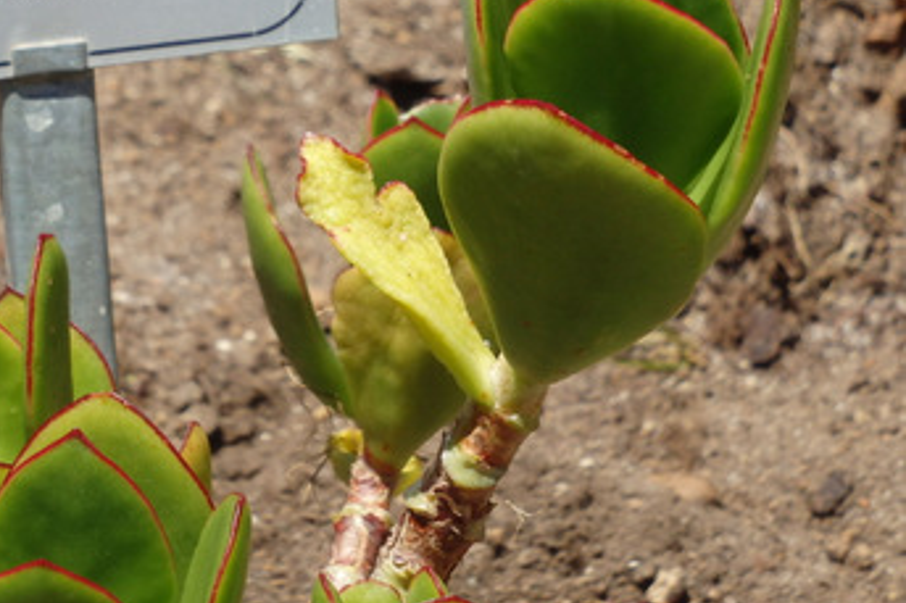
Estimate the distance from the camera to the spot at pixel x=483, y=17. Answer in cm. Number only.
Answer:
47.5
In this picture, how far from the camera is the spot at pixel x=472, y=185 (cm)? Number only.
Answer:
46.2
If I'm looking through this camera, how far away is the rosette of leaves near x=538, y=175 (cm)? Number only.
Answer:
45.1
